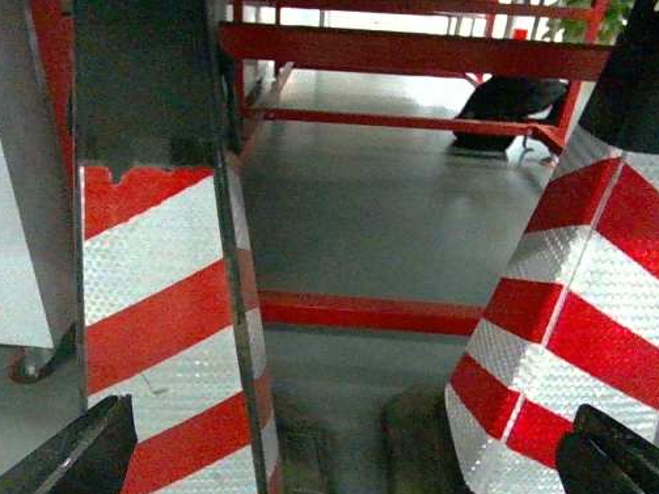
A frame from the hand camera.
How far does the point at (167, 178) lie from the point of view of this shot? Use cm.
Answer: Around 38.4 cm
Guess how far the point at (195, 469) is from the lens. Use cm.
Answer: Around 48.4 cm
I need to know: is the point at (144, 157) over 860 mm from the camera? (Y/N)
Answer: N
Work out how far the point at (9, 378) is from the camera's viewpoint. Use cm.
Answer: Around 84.6 cm
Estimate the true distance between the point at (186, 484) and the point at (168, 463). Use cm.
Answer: Around 3.3 cm
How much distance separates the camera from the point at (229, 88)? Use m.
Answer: Around 0.400 m
